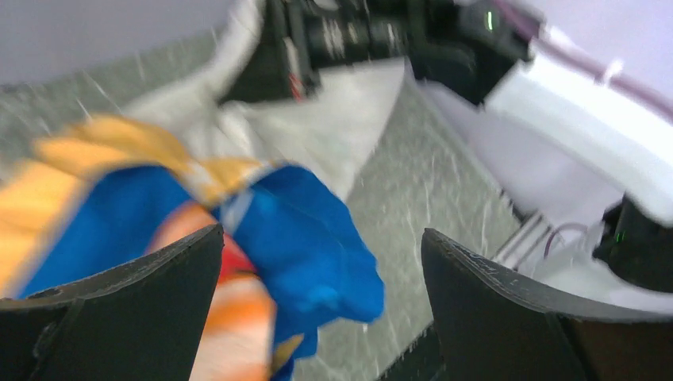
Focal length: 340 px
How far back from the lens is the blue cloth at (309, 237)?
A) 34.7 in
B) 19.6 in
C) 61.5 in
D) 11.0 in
D)
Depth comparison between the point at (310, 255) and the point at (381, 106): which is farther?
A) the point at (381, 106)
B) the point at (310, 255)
A)
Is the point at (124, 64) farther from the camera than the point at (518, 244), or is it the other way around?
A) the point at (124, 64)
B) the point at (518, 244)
B)
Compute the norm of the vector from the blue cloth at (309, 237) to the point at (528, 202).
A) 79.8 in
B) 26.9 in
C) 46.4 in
B)
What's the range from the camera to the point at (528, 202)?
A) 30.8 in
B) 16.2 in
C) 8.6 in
A)
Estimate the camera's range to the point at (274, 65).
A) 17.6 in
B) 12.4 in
B)
